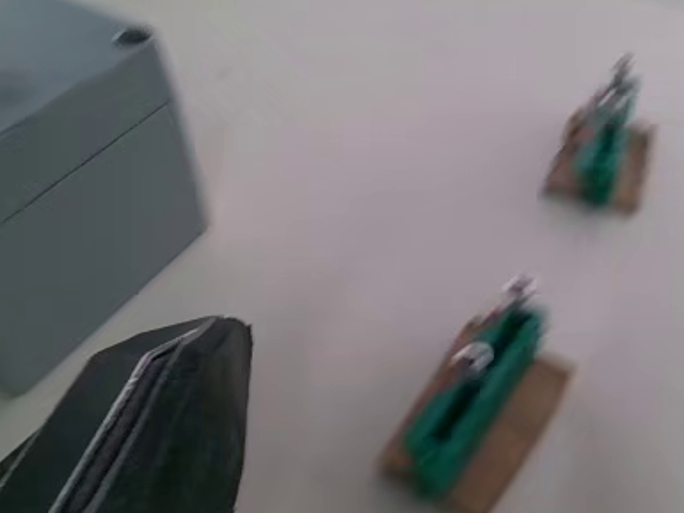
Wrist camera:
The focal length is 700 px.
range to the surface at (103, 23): 6.2 inches
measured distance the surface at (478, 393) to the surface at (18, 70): 4.3 inches
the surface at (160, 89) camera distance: 6.3 inches
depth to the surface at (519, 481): 5.2 inches
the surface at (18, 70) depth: 5.8 inches
